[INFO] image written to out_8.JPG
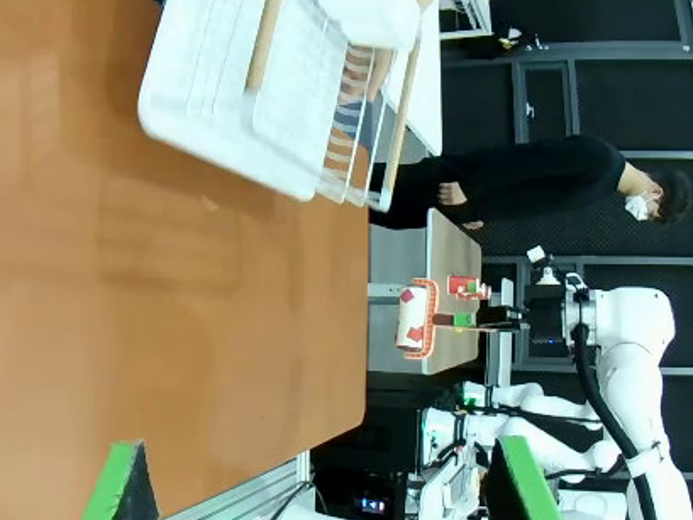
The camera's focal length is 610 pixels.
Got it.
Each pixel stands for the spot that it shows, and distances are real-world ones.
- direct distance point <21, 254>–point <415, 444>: 70.4in
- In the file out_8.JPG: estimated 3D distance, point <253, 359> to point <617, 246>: 139.9in
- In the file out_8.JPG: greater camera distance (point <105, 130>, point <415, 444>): Point <415, 444>
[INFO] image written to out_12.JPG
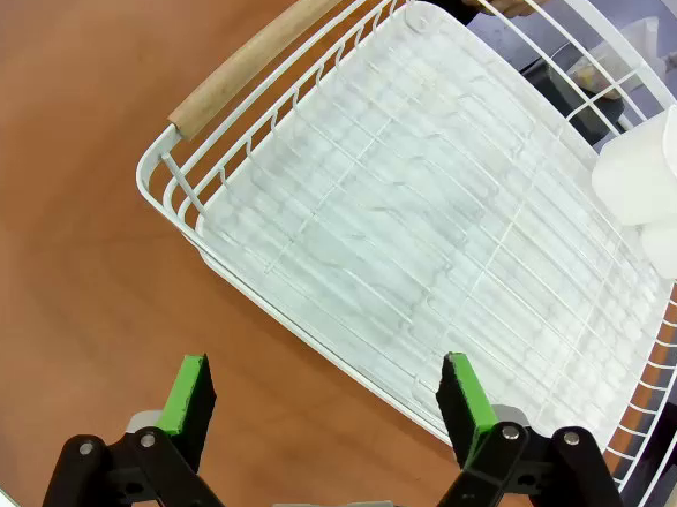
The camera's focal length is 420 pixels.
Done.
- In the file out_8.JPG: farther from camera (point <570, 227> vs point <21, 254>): Point <570, 227>
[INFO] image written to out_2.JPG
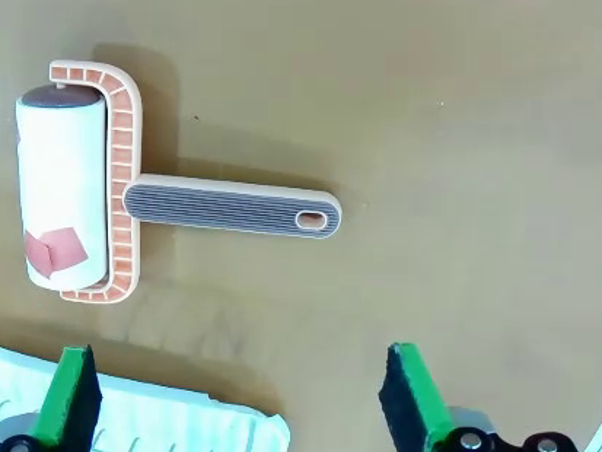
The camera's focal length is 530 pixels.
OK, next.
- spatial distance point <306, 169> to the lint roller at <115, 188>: 4.0in
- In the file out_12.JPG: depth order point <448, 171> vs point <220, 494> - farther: Point <448, 171>
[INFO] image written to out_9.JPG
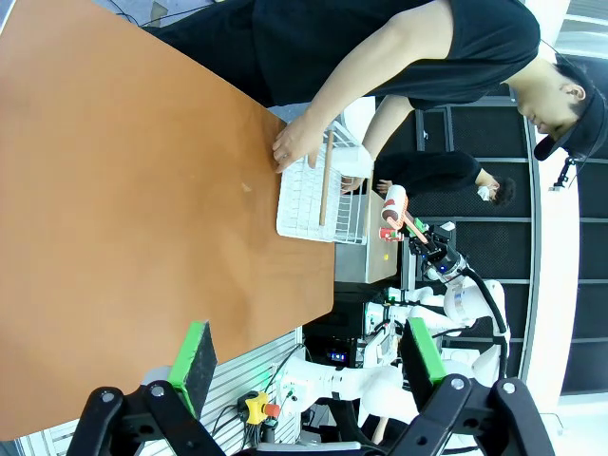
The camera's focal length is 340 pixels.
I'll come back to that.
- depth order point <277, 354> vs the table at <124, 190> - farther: Point <277, 354>
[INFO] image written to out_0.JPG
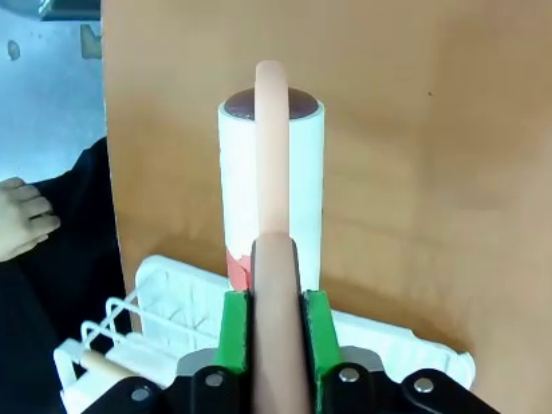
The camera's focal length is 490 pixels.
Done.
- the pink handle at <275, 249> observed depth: 6.1in
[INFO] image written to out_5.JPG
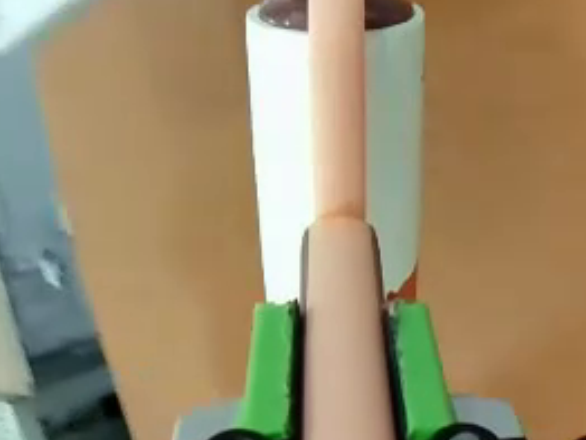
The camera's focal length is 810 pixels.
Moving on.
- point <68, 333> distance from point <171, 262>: 52.3in
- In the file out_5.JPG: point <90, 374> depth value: 79.5in
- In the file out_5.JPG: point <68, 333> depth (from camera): 83.0in
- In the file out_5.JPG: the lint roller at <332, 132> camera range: 6.8in
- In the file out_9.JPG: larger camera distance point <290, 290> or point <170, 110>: Point <290, 290>
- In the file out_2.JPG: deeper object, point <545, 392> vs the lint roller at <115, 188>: Point <545, 392>
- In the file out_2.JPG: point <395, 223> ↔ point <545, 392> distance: 7.0in
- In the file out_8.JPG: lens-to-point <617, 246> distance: 149.9in
